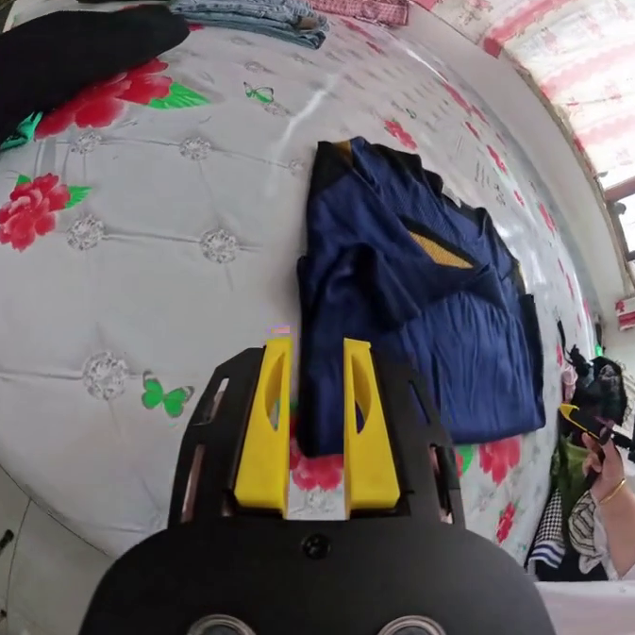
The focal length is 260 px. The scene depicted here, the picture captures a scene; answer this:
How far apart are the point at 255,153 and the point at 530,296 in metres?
0.655

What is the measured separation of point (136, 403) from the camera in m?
0.166

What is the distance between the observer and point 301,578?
3.6 centimetres

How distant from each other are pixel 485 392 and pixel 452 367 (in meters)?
0.099

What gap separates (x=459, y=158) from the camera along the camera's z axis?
617mm

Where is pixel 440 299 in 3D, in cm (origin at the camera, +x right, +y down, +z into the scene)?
(17.0, -2.7, 34.6)

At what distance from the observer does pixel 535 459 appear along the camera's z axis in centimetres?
43.9

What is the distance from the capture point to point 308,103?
364 mm

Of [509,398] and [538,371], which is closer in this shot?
[509,398]

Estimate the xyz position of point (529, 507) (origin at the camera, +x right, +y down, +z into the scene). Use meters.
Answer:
(0.511, 0.440, 0.398)

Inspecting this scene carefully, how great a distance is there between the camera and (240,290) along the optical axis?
0.234 m

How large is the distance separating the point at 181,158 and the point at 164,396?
24.0cm

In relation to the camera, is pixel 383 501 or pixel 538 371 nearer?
pixel 383 501

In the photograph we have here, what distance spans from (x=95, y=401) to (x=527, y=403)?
2.232 ft

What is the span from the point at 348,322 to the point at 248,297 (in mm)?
99

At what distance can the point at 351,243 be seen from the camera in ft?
0.952

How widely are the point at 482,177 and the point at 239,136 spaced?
75.7 centimetres

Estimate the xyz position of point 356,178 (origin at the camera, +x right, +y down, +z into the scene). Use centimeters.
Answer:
(5.0, -18.3, 32.4)

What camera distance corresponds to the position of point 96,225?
0.604 feet

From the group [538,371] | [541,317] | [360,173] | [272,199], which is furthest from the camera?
[541,317]

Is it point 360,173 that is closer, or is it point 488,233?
point 360,173

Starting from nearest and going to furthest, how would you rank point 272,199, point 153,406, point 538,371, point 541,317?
point 153,406 → point 272,199 → point 538,371 → point 541,317

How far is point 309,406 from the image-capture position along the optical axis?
0.743 ft
